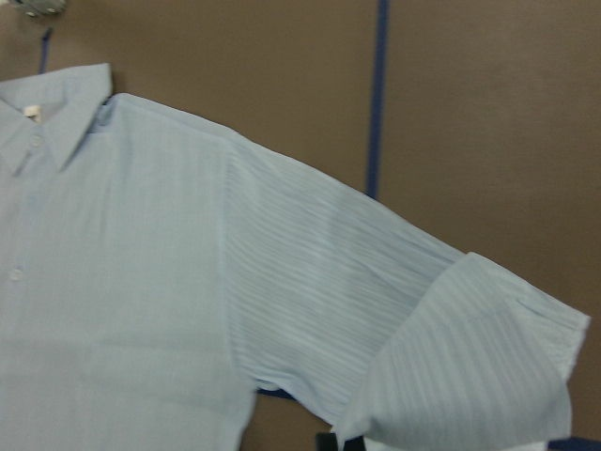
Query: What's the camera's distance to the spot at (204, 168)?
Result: about 15.6 inches
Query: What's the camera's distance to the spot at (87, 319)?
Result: about 16.0 inches
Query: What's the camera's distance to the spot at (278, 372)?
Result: about 13.3 inches
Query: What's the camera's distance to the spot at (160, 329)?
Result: about 14.8 inches
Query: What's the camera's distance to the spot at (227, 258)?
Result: about 14.2 inches
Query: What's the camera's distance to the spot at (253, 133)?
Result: about 15.4 inches
